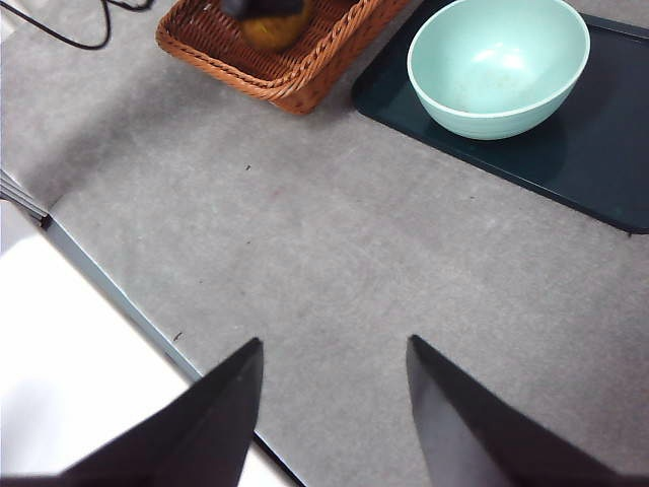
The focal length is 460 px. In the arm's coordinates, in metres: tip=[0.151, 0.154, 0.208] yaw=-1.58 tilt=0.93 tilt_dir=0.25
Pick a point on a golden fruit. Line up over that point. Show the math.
Golden fruit: at (268, 29)
Going straight down, the gripper lands at: (429, 439)
Gap right in the picture: about -0.104 m
Gap up in the picture: about 0.342 m
Picture right, in the arm's axes = (cos(yaw), sin(yaw)) = (cos(-1.58), sin(-1.58)) = (-0.009, -1.000)
Picture up, in the arm's axes = (-sin(yaw), cos(yaw)) = (1.000, -0.009)
Move = gap right * picture right + gap up * picture up = -0.104 * (-0.009, -1.000) + 0.342 * (1.000, -0.009) = (0.343, 0.101) m
Goal = tip + move = (0.151, 0.154) + (0.343, 0.101) = (0.494, 0.255) m
Distance to move = sqrt(0.343^2 + 0.101^2) = 0.358 m
Lined up before the move (within 0.02 m)? 0.358 >= 0.02, so no
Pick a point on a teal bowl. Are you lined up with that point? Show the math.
Teal bowl: at (496, 62)
Going straight down, the gripper lands at: (429, 439)
Gap right in the picture: about 0.084 m
Gap up in the picture: about 0.283 m
Picture right, in the arm's axes = (cos(yaw), sin(yaw)) = (cos(-1.58), sin(-1.58)) = (-0.009, -1.000)
Picture up, in the arm's axes = (-sin(yaw), cos(yaw)) = (1.000, -0.009)
Move = gap right * picture right + gap up * picture up = 0.084 * (-0.009, -1.000) + 0.283 * (1.000, -0.009) = (0.282, -0.087) m
Goal = tip + move = (0.151, 0.154) + (0.282, -0.087) = (0.433, 0.067) m
Distance to move = sqrt(0.282^2 + (-0.087)^2) = 0.295 m
Lined up (within 0.02 m)? 0.295 >= 0.02, so no
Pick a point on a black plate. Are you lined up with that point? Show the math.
Black plate: at (597, 151)
Going straight down, the gripper lands at: (429, 439)
Gap right in the picture: about 0.137 m
Gap up in the picture: about 0.184 m
Picture right, in the arm's axes = (cos(yaw), sin(yaw)) = (cos(-1.58), sin(-1.58)) = (-0.009, -1.000)
Picture up, in the arm's axes = (-sin(yaw), cos(yaw)) = (1.000, -0.009)
Move = gap right * picture right + gap up * picture up = 0.137 * (-0.009, -1.000) + 0.184 * (1.000, -0.009) = (0.183, -0.139) m
Goal = tip + move = (0.151, 0.154) + (0.183, -0.139) = (0.334, 0.015) m
Distance to move = sqrt(0.183^2 + (-0.139)^2) = 0.230 m
Lined up (within 0.02 m)? 0.230 >= 0.02, so no
